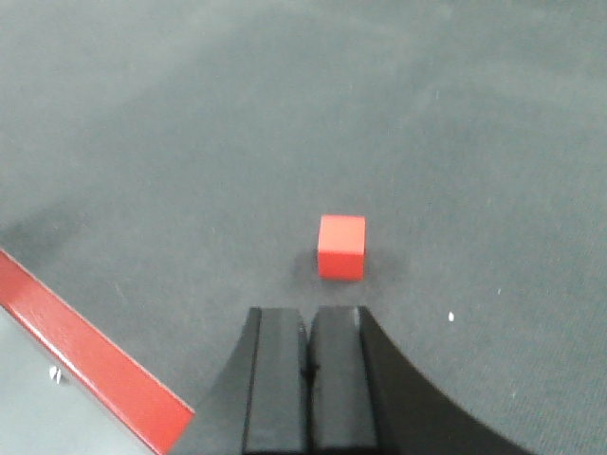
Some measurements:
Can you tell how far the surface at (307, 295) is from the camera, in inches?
roughly 14.2 in
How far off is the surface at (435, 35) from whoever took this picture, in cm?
roughly 62.5 cm
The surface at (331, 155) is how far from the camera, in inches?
roughly 18.6 in
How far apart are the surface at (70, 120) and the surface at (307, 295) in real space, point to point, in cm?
roughly 36.8 cm
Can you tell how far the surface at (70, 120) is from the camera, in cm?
roughly 54.3 cm
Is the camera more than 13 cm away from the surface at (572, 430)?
yes
